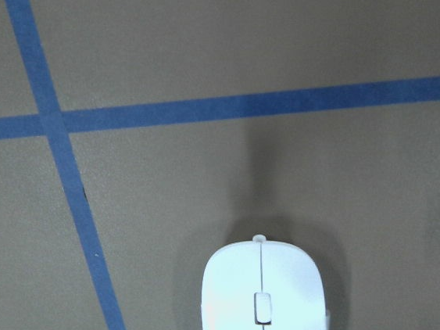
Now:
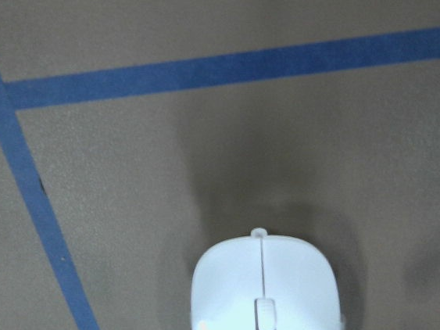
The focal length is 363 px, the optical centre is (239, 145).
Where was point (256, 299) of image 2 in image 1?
[255, 293]
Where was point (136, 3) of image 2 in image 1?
[167, 56]
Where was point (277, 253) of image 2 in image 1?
[273, 256]
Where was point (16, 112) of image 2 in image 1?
[69, 134]
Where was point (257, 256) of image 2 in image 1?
[256, 257]
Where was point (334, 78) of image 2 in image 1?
[320, 116]
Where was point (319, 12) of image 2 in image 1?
[309, 66]
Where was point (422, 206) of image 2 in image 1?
[396, 221]
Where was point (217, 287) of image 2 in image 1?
[222, 281]
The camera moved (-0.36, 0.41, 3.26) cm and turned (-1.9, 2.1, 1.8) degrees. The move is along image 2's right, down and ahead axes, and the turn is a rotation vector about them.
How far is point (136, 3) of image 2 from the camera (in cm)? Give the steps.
Match in image 1: (167, 56)
Lens distortion: small
Without the rotation = (167, 56) rotated by (1.9, -2.1, -1.8) degrees = (149, 45)
Shift in y = 45 − 3 = 42 px
Pixels from centre = 45 − 145 = -100 px
Depth = (focal length × move down − pixels from centre × move ahead) / shift = (363 × 0.41 − (-100) × 3.26) / 42 = (148.83 − (-326)) / 42 = 474.83 / 42 = 11.3 cm
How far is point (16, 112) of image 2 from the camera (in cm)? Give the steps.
Match in image 1: (69, 134)
Lens distortion: small
Without the rotation = (69, 134) rotated by (1.9, -2.1, -1.8) degrees = (52, 127)
Shift in x = 52 − 16 = 36 px
Pixels from centre = 52 − 239 = -187 px
Depth = (focal length × move right − pixels from centre × move ahead) / shift = (363 × (-0.36) − (-187) × 3.26) / 36 = (-130.68 − (-609.62)) / 36 = 478.94 / 36 = 13.3 cm
